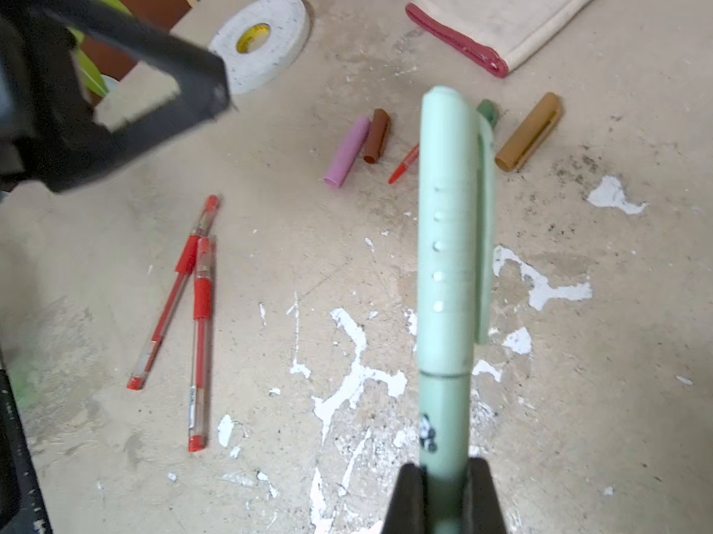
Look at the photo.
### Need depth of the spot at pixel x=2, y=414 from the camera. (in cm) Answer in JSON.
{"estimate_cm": 38.2}

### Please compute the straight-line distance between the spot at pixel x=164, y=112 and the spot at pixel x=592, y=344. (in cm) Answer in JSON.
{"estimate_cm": 20.2}

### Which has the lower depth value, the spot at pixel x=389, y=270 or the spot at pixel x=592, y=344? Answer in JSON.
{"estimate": "spot at pixel x=592, y=344"}

